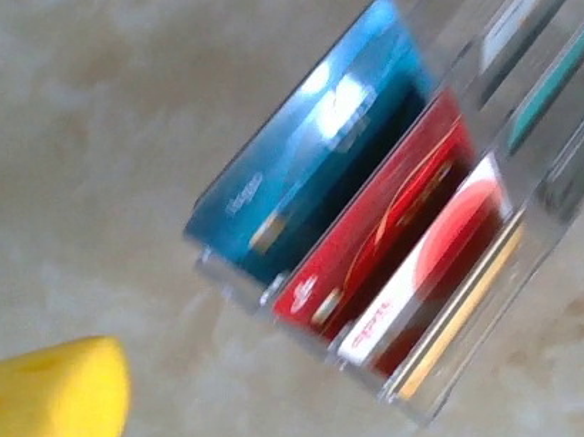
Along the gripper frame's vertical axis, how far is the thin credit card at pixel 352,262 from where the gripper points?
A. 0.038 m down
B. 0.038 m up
A. 0.038 m down
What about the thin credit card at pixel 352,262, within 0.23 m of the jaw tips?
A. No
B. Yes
B. Yes
